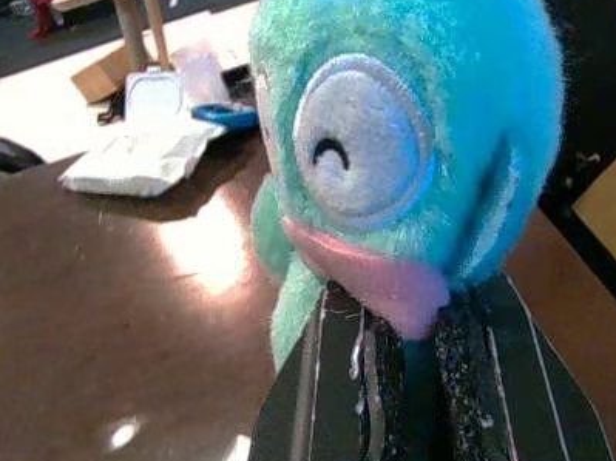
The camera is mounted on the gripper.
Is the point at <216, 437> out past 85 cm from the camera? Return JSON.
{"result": false}

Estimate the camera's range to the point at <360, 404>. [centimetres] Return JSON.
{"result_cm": 7.3}

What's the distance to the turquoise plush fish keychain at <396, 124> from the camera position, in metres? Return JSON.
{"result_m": 0.077}

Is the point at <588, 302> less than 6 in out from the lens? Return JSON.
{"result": false}

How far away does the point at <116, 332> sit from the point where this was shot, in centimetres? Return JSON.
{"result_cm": 44.9}

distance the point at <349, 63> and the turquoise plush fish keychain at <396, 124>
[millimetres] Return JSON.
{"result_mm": 11}

